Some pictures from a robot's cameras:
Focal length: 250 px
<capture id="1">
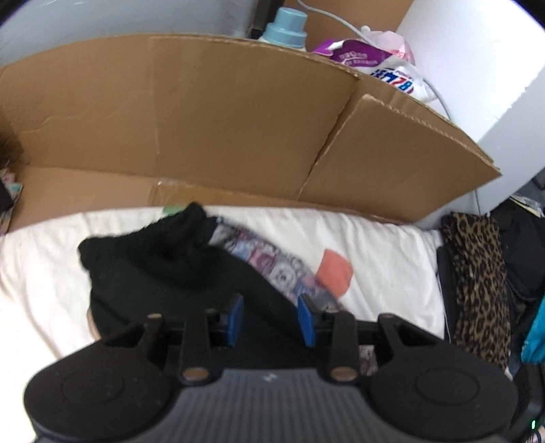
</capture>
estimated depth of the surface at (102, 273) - 22 cm
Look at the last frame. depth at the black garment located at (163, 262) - 25 cm
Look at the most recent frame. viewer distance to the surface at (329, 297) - 30 cm
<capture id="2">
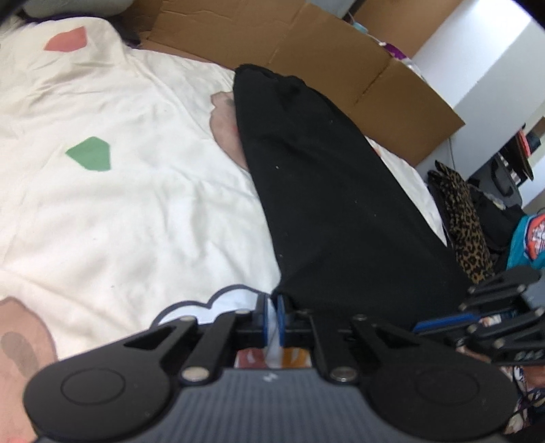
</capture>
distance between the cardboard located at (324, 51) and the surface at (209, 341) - 57 cm
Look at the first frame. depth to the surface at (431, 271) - 36 cm
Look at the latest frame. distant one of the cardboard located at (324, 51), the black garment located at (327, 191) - the cardboard
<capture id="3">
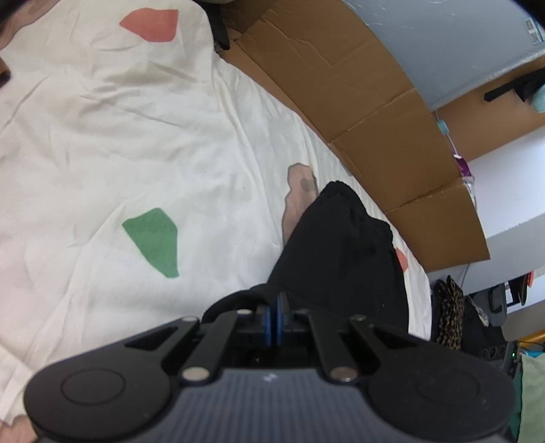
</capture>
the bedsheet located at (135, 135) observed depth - 18 cm
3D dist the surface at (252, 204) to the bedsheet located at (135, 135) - 13 cm
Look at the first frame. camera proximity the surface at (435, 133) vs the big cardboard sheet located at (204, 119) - the surface at (435, 133)
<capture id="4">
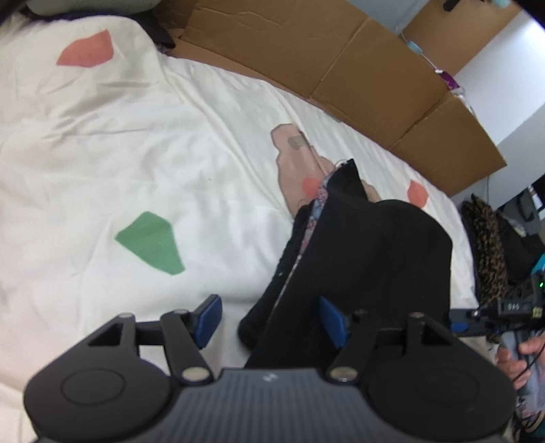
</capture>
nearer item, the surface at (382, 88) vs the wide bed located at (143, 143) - the wide bed located at (143, 143)
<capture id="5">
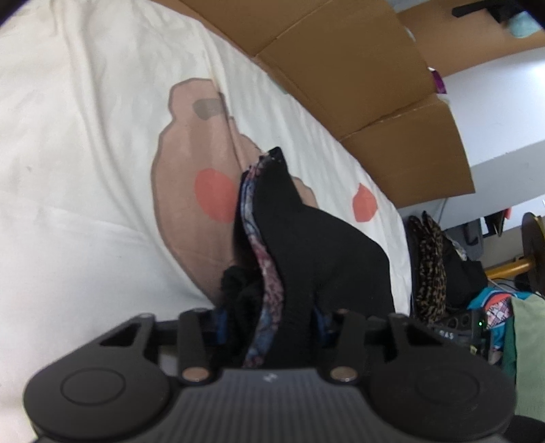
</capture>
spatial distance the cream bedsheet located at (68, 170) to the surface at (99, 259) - 5 cm
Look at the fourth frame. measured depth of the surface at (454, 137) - 38 cm
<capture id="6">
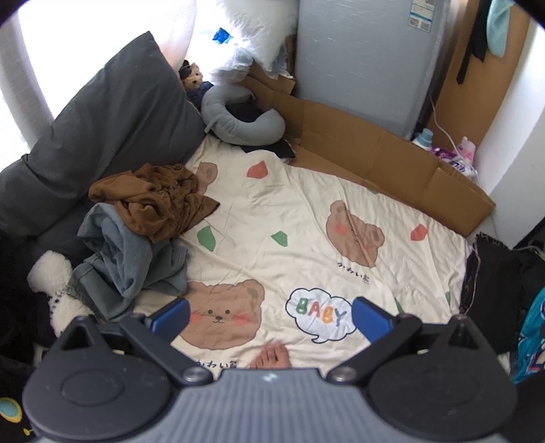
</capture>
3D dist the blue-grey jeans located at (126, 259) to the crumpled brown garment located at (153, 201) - 14 cm
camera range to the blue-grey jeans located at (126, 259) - 47 cm
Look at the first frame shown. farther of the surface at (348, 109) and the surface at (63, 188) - the surface at (63, 188)
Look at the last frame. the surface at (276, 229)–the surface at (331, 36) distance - 63 cm
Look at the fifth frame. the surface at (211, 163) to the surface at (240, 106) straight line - 9 cm
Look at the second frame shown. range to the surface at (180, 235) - 18 cm
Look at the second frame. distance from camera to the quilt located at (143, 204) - 18 cm
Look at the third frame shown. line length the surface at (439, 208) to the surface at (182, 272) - 52 cm
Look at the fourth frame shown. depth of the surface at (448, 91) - 33 cm
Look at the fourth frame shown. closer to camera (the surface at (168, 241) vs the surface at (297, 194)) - the surface at (168, 241)
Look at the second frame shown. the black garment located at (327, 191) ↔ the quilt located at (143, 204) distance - 20 cm
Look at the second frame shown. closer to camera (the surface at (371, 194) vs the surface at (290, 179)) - the surface at (290, 179)
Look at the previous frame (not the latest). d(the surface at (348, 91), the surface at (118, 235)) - 38 cm
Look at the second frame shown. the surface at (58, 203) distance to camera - 14 cm
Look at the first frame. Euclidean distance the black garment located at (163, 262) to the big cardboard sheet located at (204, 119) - 17 cm
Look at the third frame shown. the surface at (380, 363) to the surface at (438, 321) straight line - 60 cm
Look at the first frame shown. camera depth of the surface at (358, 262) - 34 cm
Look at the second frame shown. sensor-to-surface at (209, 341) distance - 8 cm
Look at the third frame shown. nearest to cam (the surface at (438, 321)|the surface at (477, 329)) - the surface at (438, 321)
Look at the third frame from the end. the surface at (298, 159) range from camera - 29 cm
